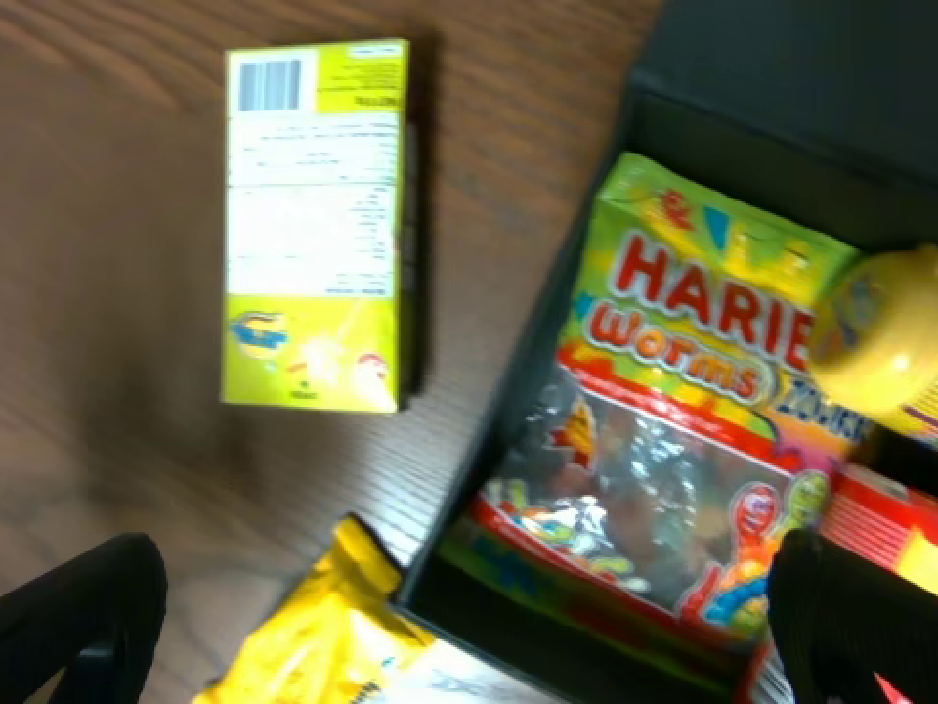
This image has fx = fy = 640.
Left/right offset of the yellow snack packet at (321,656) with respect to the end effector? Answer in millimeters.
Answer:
58 mm left
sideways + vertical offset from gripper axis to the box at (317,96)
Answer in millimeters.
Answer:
56 mm left / 58 mm up
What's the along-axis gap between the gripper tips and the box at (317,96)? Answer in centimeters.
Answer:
19.4 cm
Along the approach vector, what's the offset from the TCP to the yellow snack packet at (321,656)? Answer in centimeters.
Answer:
11.5 cm
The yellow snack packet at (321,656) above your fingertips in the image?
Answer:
no
